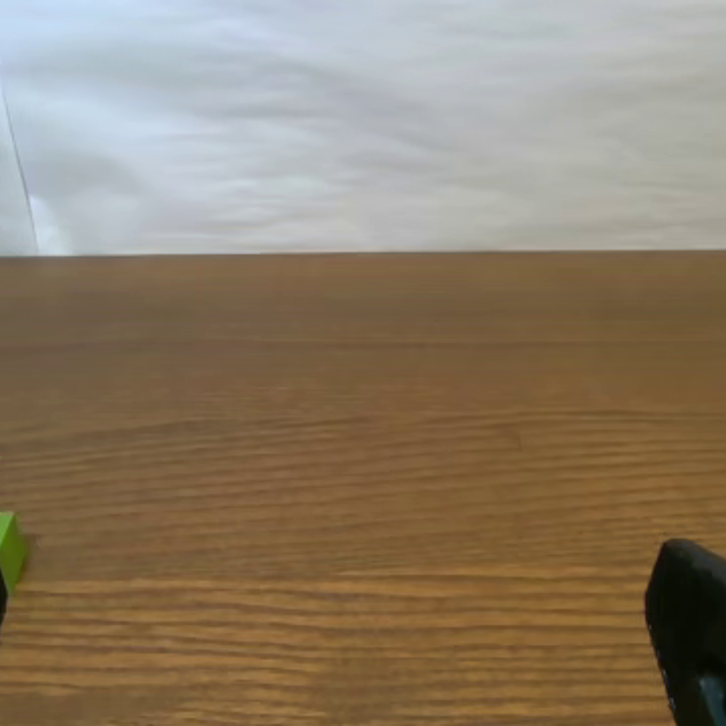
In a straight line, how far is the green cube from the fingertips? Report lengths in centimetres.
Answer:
25.6 centimetres.
